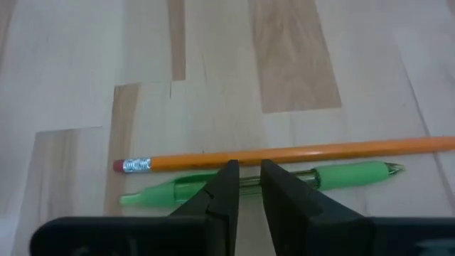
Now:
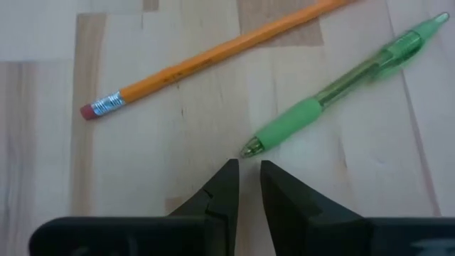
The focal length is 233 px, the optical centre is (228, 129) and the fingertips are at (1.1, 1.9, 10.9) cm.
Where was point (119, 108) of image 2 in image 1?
[148, 172]
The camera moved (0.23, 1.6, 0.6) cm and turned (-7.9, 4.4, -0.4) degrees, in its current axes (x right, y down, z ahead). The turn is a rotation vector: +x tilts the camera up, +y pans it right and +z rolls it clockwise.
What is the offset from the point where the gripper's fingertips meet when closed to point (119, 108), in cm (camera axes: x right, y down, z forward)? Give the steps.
In image 1: (148, 172)
Lens distortion: small
Corrected for the turn = (148, 172) rotated by (7.9, -4.4, 0.4) degrees = (129, 140)
Parallax in y = 140 - 108 = 32 px
Pixels from centre = 140 - 129 = 11 px
Depth = (focal length × move down - pixels from centre × move ahead) / parallax = (233 × 1.6 - 11 × 0.6) / 32 = (372.8 - 6.6) / 32 = 366.2 / 32 = 11.4 cm
Right of the camera = (x - centre x) × depth / focal length = (119 - 228) × 11.4 / 233 = -5.3 cm
Down from the camera = (y - centre y) × depth / focal length = (108 - 129) × 11.4 / 233 = -1.0 cm
Offset = (right, down, depth) - fingertips = (-5.3, -1.0, 11.4) - (1.1, 1.9, 10.9) = (-6.4, -2.9, 0.5) cm
Is that point where the fingertips would close? no
